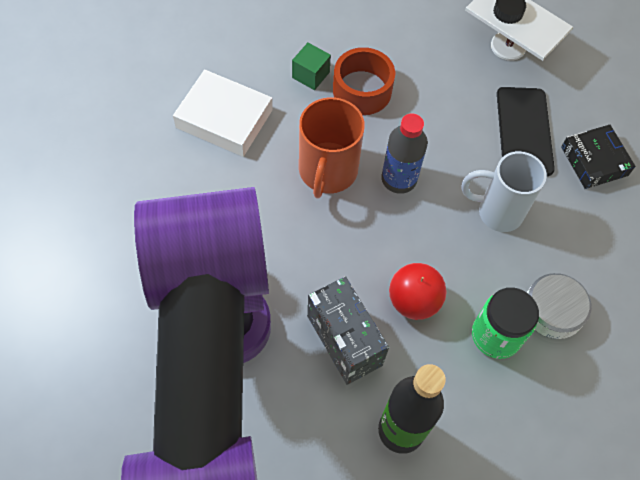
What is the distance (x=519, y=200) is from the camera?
103.8 centimetres

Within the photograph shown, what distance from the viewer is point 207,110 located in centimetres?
115.8

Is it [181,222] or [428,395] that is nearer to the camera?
[181,222]

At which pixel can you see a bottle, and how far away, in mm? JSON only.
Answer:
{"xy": [404, 155], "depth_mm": 1054}

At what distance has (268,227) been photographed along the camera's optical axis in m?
1.113

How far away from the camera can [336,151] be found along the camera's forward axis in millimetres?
1040

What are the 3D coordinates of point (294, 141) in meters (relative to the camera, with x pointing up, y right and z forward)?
(0.149, -0.039, 1.178)

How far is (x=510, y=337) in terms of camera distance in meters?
0.964

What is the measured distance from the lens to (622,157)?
3.772ft

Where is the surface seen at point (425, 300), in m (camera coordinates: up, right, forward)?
(-0.078, 0.136, 1.003)

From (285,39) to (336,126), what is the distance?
221 millimetres

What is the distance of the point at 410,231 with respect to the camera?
1.117m

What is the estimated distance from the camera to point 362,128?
1.058m

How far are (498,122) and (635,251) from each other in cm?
28.0

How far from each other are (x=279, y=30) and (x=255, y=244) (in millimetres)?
796

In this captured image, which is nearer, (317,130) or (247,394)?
(247,394)

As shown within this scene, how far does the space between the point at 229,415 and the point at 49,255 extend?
628mm

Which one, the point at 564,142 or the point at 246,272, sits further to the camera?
the point at 564,142
